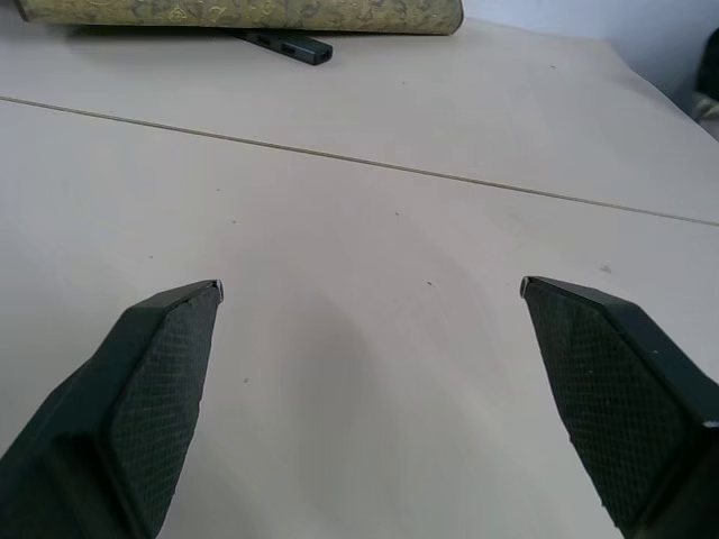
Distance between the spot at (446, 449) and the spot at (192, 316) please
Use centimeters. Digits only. 8.4
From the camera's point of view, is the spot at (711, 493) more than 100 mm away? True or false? false
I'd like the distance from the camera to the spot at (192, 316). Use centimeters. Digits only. 8.5
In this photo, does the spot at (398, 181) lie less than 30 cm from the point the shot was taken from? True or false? true
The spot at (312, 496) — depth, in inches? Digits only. 4.4
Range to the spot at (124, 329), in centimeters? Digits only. 6.9
